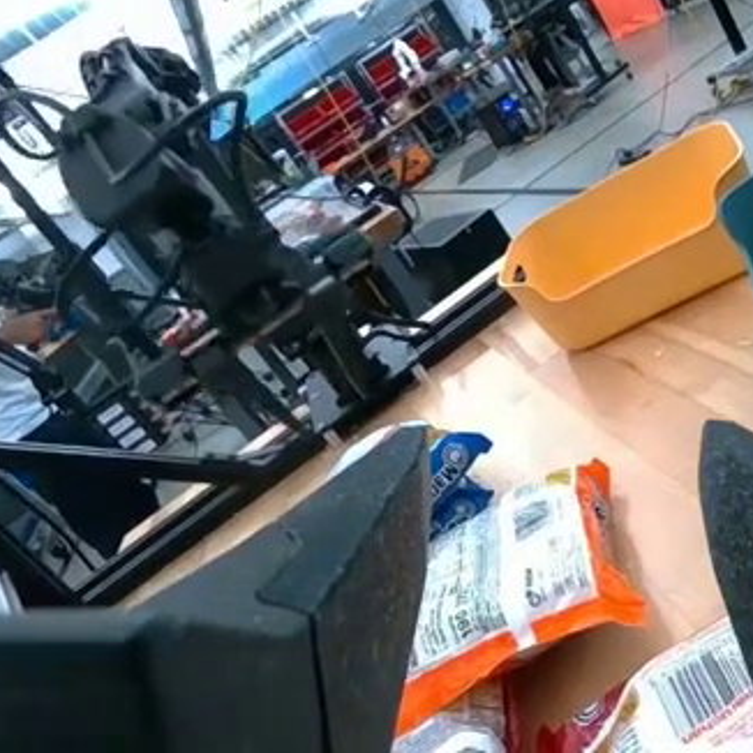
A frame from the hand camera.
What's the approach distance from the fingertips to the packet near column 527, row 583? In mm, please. Estimated 161 millimeters.
